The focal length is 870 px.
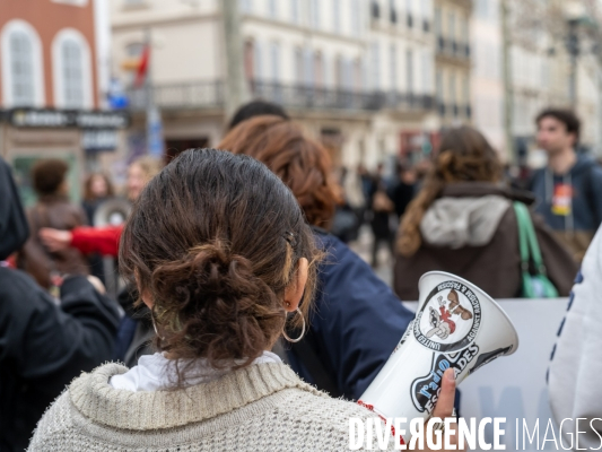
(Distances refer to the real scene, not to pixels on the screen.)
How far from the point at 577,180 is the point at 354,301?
427cm

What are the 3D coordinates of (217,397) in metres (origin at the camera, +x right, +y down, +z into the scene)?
(-0.14, 0.28, 1.44)

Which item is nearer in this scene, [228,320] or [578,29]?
[228,320]

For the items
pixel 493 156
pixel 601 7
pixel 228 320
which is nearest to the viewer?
pixel 228 320

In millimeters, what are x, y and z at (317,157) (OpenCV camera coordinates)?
(53, -212, 2713)

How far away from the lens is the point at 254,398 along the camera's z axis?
1445 mm

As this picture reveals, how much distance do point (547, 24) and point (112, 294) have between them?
2729 cm

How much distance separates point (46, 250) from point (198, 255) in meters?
5.12

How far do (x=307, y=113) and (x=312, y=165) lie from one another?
3429 centimetres

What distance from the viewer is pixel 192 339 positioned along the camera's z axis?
56.8 inches

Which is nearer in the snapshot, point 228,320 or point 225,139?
point 228,320

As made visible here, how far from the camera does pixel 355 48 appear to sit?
4118 cm

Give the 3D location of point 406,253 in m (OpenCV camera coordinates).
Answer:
(0.54, 0.14, 4.51)

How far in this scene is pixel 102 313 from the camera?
9.92 feet

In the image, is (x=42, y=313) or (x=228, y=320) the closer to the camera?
(x=228, y=320)

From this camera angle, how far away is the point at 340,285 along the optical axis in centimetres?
230

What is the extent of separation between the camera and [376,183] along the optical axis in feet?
49.0

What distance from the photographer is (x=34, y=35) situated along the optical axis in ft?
75.3

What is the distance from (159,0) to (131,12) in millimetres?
1213

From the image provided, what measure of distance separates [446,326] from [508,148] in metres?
25.3

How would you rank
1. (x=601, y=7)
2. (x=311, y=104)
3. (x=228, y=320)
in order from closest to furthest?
(x=228, y=320), (x=601, y=7), (x=311, y=104)

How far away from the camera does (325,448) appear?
1387 millimetres

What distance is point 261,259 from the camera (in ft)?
4.83
